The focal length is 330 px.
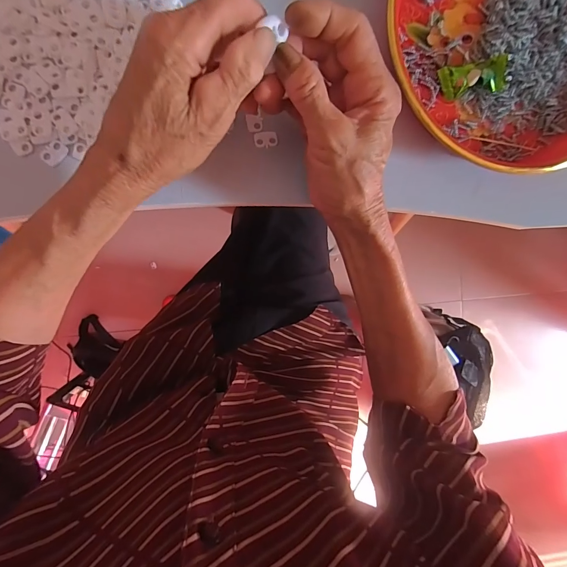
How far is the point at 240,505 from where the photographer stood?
0.716ft

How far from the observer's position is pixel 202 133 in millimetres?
177

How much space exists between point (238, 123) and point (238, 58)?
89 millimetres

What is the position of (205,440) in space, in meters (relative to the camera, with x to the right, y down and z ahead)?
(-0.062, 0.124, 0.261)

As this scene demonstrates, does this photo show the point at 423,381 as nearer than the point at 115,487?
No

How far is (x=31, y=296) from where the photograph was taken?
0.20 m

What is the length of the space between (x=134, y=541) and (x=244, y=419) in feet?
0.43

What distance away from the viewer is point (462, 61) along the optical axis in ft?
0.89

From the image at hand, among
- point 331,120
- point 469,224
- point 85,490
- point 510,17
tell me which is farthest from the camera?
point 469,224

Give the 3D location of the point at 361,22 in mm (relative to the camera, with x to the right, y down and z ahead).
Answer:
(44, -147, 186)

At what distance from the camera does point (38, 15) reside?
22.3cm

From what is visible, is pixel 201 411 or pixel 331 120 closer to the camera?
pixel 331 120

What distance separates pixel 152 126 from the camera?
0.17m

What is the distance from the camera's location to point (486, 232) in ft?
3.30

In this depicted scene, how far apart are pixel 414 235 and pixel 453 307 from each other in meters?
0.27

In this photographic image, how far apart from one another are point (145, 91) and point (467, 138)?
0.25 metres

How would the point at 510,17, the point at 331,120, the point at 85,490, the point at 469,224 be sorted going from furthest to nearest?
the point at 469,224, the point at 510,17, the point at 85,490, the point at 331,120

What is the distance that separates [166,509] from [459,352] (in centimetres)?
66.2

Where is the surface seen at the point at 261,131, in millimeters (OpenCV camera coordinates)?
(-17, -120, 260)

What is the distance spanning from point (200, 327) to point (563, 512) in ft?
5.58

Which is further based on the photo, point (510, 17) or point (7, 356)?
point (510, 17)

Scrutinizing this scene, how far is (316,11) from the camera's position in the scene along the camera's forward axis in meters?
0.18

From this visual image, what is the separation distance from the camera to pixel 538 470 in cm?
135.7
